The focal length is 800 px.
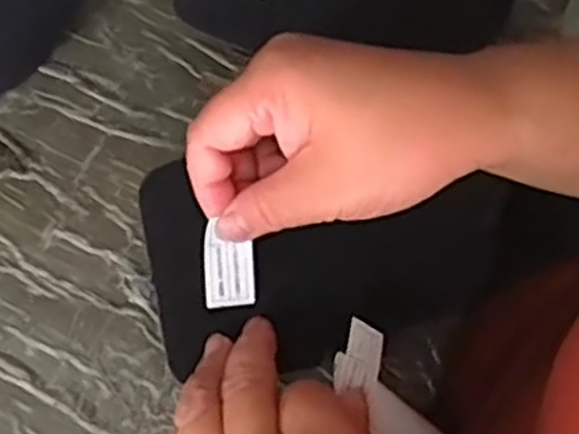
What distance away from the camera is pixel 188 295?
334 mm

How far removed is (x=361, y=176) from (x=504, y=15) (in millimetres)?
174

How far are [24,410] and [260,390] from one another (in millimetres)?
121

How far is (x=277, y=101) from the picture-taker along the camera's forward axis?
292 mm

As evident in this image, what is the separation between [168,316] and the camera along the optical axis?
1.099 ft

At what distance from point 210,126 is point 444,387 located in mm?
163

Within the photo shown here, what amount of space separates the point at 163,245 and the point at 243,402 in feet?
0.256

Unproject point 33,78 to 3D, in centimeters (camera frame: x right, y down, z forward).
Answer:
(-12.8, -6.9, 38.2)

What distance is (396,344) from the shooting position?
379mm

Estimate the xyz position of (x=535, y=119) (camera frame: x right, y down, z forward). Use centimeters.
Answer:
(8.7, -3.6, 30.1)

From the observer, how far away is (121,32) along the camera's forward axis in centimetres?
39.6

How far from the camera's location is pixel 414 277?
0.390 metres

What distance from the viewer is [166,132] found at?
387 mm

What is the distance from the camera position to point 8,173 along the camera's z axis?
0.368m

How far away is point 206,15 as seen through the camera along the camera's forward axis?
1.252 ft

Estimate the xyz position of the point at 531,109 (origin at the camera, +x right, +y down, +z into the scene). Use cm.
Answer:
(8.6, -4.0, 30.0)

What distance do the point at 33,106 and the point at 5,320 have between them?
10.5 centimetres
